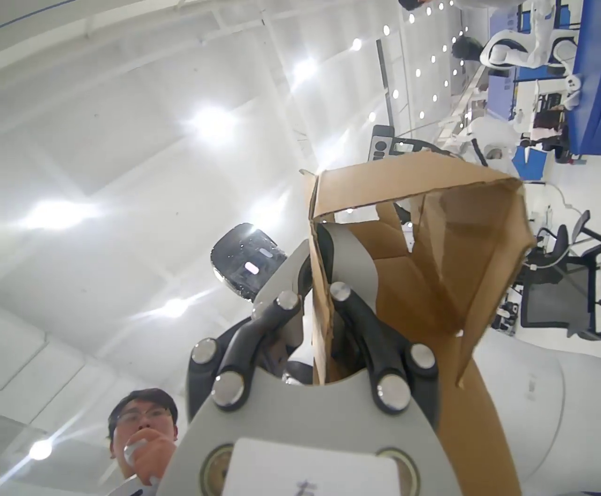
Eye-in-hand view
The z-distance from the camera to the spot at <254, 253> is 54.2 centimetres.
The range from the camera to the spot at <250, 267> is 52.4 centimetres.
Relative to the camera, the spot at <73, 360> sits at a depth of 270.1 centimetres.
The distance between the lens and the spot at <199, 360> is 6.7 centimetres.
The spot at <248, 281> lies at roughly 51.3 centimetres from the camera.
